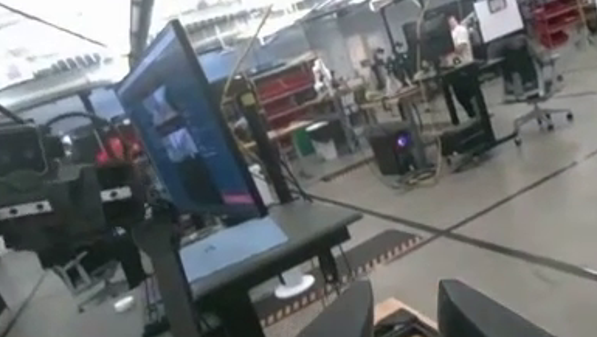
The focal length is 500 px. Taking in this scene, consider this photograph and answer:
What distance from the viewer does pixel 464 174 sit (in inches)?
190.05

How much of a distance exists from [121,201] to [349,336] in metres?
0.454

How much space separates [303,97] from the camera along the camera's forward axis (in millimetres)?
5756

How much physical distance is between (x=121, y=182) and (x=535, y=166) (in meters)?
4.416

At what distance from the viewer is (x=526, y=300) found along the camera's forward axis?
2.423m

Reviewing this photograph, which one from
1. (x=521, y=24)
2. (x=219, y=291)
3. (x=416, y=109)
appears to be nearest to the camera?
(x=219, y=291)

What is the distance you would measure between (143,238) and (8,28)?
15.671ft

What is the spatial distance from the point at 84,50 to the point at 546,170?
429.8 centimetres

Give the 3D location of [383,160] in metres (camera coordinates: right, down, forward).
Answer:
(0.997, -0.084, 5.789)

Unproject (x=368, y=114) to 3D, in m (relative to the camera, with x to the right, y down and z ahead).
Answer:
(0.815, -0.615, 5.806)

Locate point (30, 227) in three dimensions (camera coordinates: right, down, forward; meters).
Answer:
(-0.231, 0.053, 0.463)

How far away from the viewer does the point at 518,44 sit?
512.3 cm

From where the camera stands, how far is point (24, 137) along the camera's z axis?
48.9 cm

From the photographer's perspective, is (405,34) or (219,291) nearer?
(219,291)

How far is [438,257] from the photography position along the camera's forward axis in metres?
3.336

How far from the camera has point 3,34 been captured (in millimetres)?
4854

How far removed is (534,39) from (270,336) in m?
4.422

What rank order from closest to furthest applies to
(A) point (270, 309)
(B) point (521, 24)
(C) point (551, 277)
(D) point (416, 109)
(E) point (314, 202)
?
(E) point (314, 202)
(C) point (551, 277)
(A) point (270, 309)
(B) point (521, 24)
(D) point (416, 109)

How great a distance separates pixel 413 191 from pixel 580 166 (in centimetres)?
157.1

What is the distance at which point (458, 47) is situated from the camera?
500.3 cm

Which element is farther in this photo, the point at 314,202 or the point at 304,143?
the point at 304,143

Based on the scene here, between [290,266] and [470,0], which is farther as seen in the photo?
[470,0]

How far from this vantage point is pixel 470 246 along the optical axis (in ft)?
10.799
